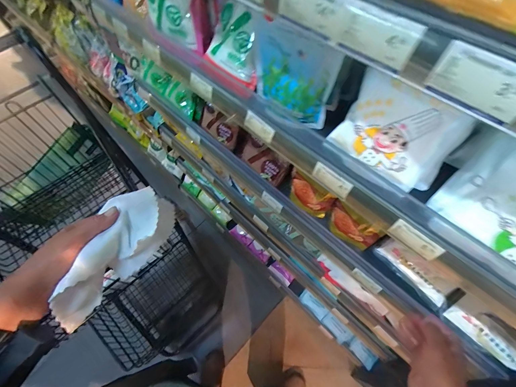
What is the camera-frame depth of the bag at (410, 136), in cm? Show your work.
Edges: (364, 75), (468, 136)
Actual span across the line of sight: about 15.8 cm
Span in the image = sqrt((468 - 364)^2 + (136 - 75)^2) = 121 px
Focal length: about 260 px
Depth = focal length * actual span / span in the image = 260 * 15.8 / 121 = 34.0 cm
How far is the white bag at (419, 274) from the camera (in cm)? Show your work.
Edges: (375, 244), (447, 308)
Actual span across the line of sight: about 20.1 cm
Span in the image = sqrt((447 - 375)^2 + (308 - 244)^2) = 96 px
Depth = focal length * actual span / span in the image = 260 * 20.1 / 96 = 54.4 cm
